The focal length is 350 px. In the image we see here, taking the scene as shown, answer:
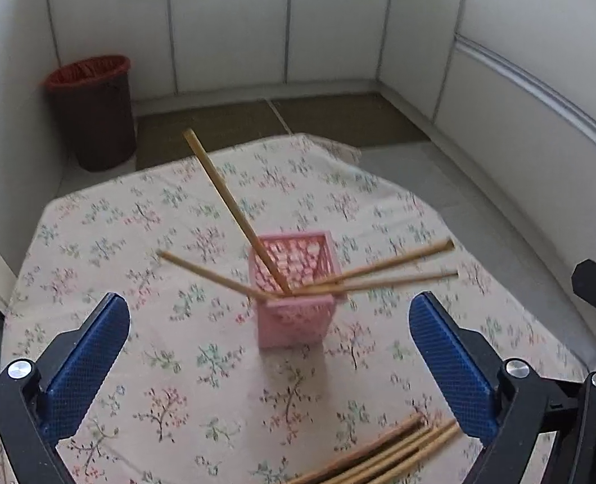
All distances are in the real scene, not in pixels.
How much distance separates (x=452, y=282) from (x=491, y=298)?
2.34 inches

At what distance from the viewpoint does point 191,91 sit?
1.11 metres

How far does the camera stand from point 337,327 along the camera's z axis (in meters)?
0.37

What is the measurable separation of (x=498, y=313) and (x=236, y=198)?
39.1 centimetres

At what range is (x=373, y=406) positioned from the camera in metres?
0.31

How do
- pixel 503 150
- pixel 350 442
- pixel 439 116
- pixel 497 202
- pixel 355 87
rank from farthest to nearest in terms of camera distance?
pixel 355 87 > pixel 439 116 > pixel 497 202 > pixel 503 150 > pixel 350 442

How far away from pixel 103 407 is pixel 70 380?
0.28 m

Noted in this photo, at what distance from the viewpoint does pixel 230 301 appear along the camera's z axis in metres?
0.38

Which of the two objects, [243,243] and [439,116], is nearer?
[243,243]

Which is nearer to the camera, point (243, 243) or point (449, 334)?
point (449, 334)

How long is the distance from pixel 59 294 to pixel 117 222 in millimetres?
134

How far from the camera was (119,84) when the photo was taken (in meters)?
0.77

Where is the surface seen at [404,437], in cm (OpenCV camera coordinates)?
(10.5, 19.2, 28.8)

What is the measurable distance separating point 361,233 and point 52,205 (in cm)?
47.3

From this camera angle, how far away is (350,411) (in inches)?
12.12

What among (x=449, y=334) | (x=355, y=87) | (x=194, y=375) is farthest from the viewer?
(x=355, y=87)

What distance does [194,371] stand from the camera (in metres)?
0.32

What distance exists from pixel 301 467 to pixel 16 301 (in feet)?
1.26

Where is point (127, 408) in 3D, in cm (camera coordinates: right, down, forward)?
(-16.0, 16.8, 28.1)

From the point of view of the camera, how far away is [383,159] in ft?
3.45

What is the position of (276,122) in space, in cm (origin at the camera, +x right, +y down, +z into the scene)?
(-7.0, -41.1, 115.3)

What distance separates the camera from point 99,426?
263 millimetres
